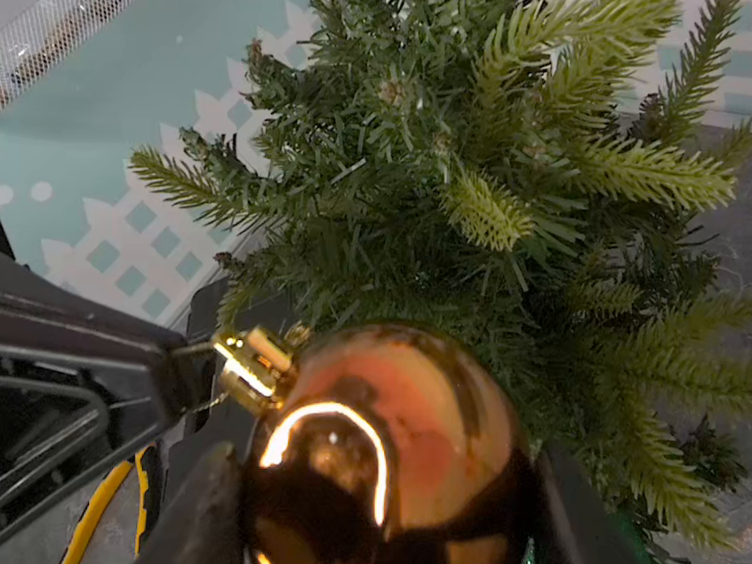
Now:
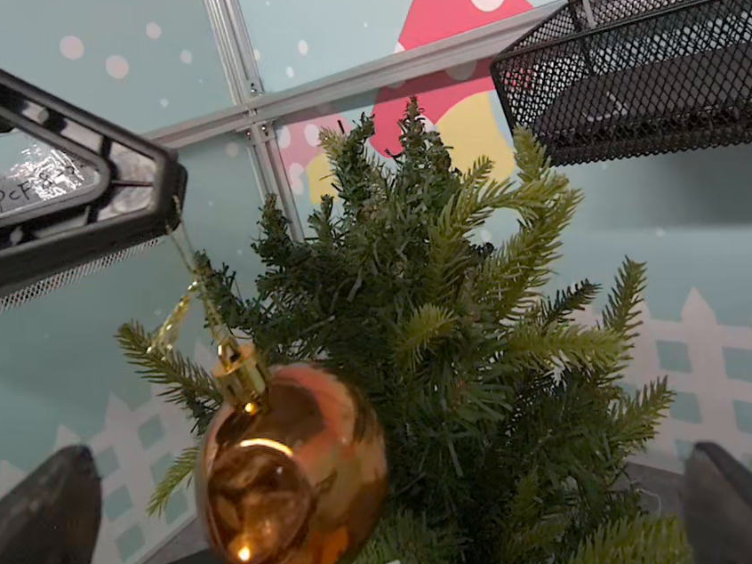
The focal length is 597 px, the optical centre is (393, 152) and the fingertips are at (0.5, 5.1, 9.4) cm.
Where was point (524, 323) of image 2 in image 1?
[597, 150]
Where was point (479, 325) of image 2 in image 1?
[544, 155]
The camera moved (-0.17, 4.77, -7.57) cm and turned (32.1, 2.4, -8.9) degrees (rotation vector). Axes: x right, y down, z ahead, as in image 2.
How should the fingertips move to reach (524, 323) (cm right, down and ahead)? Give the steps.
Same point in image 1: (597, 150)
Lens distortion: small
With the camera's turn undone = (597, 150) rotated by (-32.1, -2.4, 8.9) degrees = (573, 559)
Shift in y = 559 - 323 = 236 px
Pixels from centre = 559 - 152 = 407 px
Depth = (focal length * move down - pixels from centre * move ahead) / shift = (597 * 4.77 - 407 * (-7.57)) / 236 = (2847.69 - (-3080.99)) / 236 = 5928.68 / 236 = 25.1 cm
Right of the camera ≈ 5.5 cm
Down from the camera ≈ 6.7 cm
From the fingertips = (right, down, depth) - fingertips = (5.5, 6.7, 25.1) - (0.5, 5.1, 9.4) = (5.0, 1.6, 15.7) cm
Between the fingers? no
